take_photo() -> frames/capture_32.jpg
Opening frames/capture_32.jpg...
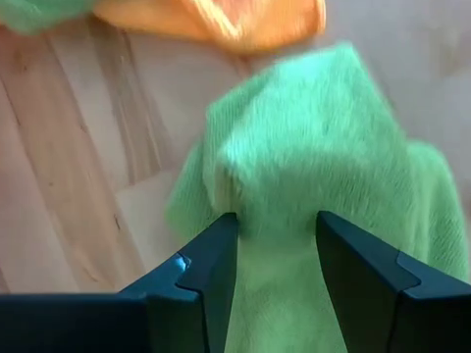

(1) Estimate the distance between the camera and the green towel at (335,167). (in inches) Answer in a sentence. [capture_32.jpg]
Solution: Looking through the camera, the green towel at (335,167) is about 4.1 in away.
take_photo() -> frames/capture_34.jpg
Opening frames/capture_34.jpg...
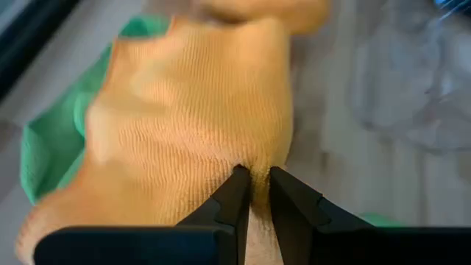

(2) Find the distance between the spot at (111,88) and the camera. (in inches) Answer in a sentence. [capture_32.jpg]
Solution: The camera is separated from the spot at (111,88) by 7.5 in.
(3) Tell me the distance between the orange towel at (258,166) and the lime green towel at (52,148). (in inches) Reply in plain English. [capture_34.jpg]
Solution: Straight-line distance, the orange towel at (258,166) to the lime green towel at (52,148): 6.2 in.
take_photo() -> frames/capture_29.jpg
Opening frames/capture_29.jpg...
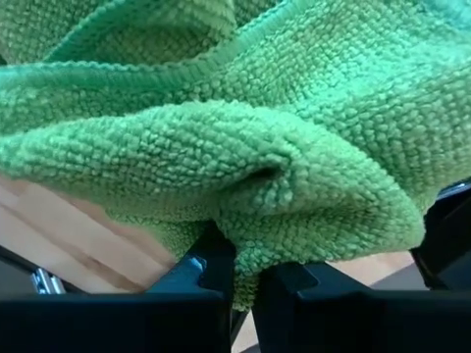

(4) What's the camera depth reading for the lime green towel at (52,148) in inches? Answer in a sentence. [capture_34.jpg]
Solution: Seen from the camera, the lime green towel at (52,148) lies at a depth of 6.7 in.
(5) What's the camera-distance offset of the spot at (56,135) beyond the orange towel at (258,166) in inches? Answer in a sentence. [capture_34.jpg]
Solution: Taking the orange towel at (258,166) as the reference, the spot at (56,135) is farther away by 2.8 in.
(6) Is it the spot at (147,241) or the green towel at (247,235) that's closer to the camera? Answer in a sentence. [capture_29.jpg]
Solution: In the comparison between the spot at (147,241) and the green towel at (247,235), the closer to the camera is the green towel at (247,235).
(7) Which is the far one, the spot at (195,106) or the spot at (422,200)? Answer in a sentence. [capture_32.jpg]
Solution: Checking the spot at (195,106) against the spot at (422,200), the farther from the camera turns out to be the spot at (195,106).
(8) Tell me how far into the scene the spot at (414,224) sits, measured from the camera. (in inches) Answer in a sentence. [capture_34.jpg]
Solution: The spot at (414,224) sits 9.5 in from the camera.
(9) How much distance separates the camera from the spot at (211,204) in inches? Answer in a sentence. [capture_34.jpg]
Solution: Looking through the camera, the spot at (211,204) is about 2.7 in away.
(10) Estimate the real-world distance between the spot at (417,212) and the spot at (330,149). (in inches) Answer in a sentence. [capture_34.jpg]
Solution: The estimated distance from the spot at (330,149) to the spot at (417,212) is 4.4 in.
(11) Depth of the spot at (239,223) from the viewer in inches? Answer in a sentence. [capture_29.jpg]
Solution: The depth of the spot at (239,223) is 3.3 in.
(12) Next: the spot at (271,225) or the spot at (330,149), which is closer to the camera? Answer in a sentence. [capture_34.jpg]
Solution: Looking at the spot at (271,225) and the spot at (330,149), the camera sits closer to the spot at (271,225).
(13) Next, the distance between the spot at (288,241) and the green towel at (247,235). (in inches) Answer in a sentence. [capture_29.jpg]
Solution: In the real scene, the spot at (288,241) and the green towel at (247,235) are separated by 0.4 in, point to point.
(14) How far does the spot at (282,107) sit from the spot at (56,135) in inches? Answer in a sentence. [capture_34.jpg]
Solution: The distance from the spot at (56,135) to the spot at (282,107) is 6.5 in.
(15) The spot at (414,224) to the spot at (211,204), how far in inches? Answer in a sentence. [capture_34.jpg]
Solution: In the real scene, the spot at (414,224) and the spot at (211,204) are separated by 10.4 in, point to point.
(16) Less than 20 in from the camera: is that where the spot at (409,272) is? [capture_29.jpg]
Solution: Yes.
